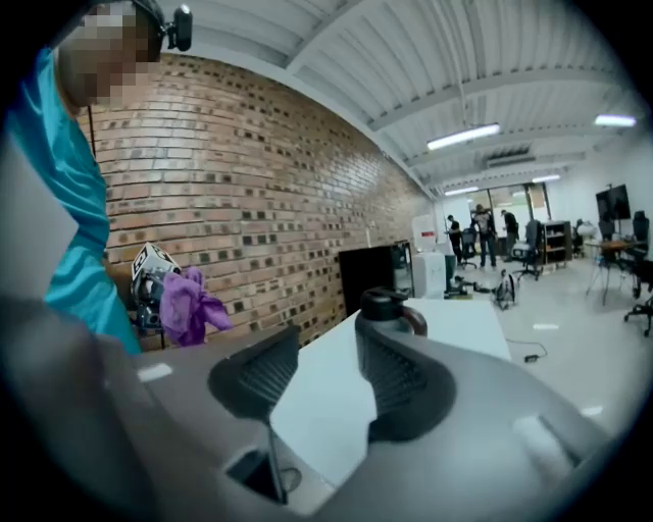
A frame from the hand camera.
What's the camera depth reading for the point at (425,139) in feet? Tell me briefly.
=> Approximately 7.4 feet.
What's the camera depth reading for the point at (462,338) in feet? Tell me briefly.
=> Approximately 1.2 feet.
What's the camera depth reading for the point at (350,382) in feet? Tell me briefly.
=> Approximately 1.1 feet.
What's the camera depth reading for the point at (395,135) in feet? Tell me briefly.
=> Approximately 7.3 feet.
What's the camera depth reading for the point at (331,201) in feet? Tell me briefly.
=> Approximately 3.7 feet.
What's the camera depth reading for the point at (458,270) in feet? Tell me briefly.
=> Approximately 11.3 feet.
Distance between the point at (458,270) and the point at (425,139) please
(in feet) Tell me briefly.
=> 11.0 feet
